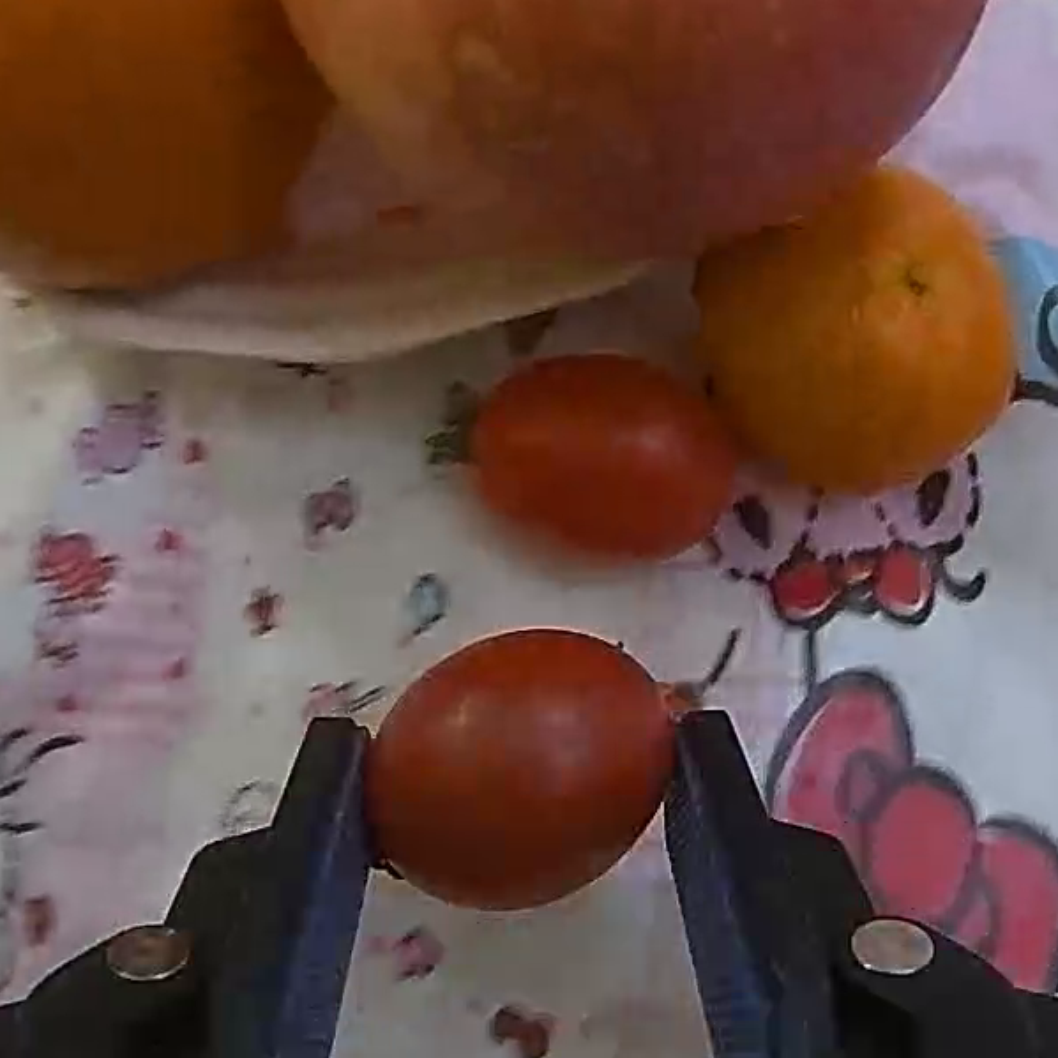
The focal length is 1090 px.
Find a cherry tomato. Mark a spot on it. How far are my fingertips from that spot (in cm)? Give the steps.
Where the fingertips would meet: pixel (525, 770), depth ≈ 12.9 cm
Cherry tomato: pixel (518, 767), depth ≈ 10.9 cm
Forward = object depth − fingertip depth = 10.9 − 12.9 = -2.0 cm
Right of the fingertips ≈ -0.1 cm
Down from the fingertips ≈ -0.6 cm
Total distance = √(forward² + right² + down²) = √((-2.0)² + (-0.1)² + (-0.6)²) = 2.1 cm
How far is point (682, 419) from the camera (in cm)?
14.3
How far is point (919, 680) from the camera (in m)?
0.14
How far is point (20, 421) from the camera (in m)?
0.18
